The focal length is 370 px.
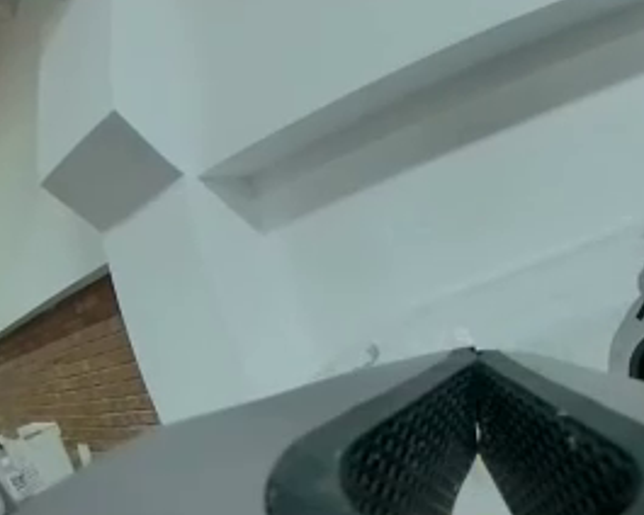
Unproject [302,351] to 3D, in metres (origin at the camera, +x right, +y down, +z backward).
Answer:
(-0.053, 0.233, -0.982)

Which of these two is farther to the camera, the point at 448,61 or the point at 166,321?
the point at 166,321

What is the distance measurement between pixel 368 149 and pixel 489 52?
0.351 m

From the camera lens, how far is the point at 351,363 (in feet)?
2.229

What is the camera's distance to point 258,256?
976mm

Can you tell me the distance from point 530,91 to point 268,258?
2.462 feet

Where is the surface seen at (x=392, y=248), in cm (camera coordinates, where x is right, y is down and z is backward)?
(15.4, -1.6, -83.1)

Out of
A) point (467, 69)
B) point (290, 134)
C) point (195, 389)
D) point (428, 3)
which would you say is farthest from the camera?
point (195, 389)

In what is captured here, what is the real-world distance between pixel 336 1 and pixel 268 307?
2.306 ft

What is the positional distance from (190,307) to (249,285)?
0.142 metres

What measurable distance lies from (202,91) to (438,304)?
729 millimetres

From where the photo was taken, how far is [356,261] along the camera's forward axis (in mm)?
880

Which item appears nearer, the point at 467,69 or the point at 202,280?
the point at 467,69

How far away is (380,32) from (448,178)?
33.7 cm

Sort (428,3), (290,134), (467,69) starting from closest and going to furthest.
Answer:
(428,3), (467,69), (290,134)

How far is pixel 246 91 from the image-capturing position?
30.57 inches

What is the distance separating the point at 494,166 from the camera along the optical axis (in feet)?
2.259

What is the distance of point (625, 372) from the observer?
191 mm

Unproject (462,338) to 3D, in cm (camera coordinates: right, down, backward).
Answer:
(28.5, 18.4, -75.5)

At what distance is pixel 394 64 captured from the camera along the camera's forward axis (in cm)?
59.6

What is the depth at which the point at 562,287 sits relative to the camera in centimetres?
64.7

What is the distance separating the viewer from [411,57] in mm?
577

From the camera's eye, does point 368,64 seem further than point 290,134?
No
